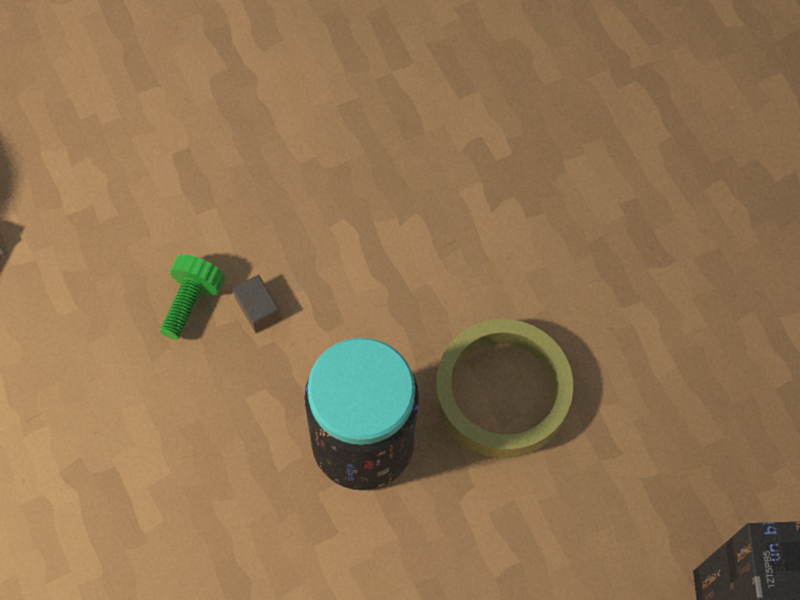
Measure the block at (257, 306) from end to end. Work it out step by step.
Real span: about 3.6 cm
Endpoints: (244, 282), (269, 325)
Apparent span = sqrt((269 - 244)^2 + (325 - 282)^2) = 50 px
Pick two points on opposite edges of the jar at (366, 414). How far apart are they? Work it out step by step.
Real span: about 6.9 cm
Endpoints: (307, 414), (416, 414)
Apparent span = 416 - 307 = 109 px
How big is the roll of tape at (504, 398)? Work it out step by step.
Real span: about 10.0 cm
Endpoints: (504, 319), (504, 457)
Apparent span = 457 - 319 = 138 px
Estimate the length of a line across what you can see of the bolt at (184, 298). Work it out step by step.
Real span: about 6.1 cm
Endpoints: (166, 336), (204, 260)
Apparent span = sqrt((204 - 166)^2 + (336 - 260)^2) = 85 px
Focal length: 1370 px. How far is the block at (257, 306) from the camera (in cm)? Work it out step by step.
Distance from the camera = focal length * real span / apparent span = 1370 * 3.6 / 50 = 98.6 cm
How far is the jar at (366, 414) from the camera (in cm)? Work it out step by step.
Distance from the camera = focal length * real span / apparent span = 1370 * 6.9 / 109 = 86.7 cm
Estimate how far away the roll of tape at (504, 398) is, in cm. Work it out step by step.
Distance from the camera = focal length * real span / apparent span = 1370 * 10.0 / 138 = 99.3 cm
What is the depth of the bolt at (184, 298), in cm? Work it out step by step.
Distance from the camera = focal length * real span / apparent span = 1370 * 6.1 / 85 = 98.3 cm
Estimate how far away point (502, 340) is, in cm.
99.6
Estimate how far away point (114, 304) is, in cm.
101.0
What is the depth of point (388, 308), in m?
1.012
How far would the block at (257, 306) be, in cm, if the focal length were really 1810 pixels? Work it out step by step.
Distance from the camera = focal length * real span / apparent span = 1810 * 3.6 / 50 = 130.3 cm
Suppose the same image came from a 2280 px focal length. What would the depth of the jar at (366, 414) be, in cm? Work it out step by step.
Distance from the camera = focal length * real span / apparent span = 2280 * 6.9 / 109 = 144.3 cm
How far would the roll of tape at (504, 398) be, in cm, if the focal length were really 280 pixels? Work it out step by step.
Distance from the camera = focal length * real span / apparent span = 280 * 10.0 / 138 = 20.3 cm
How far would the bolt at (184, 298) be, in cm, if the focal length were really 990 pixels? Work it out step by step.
Distance from the camera = focal length * real span / apparent span = 990 * 6.1 / 85 = 71.0 cm
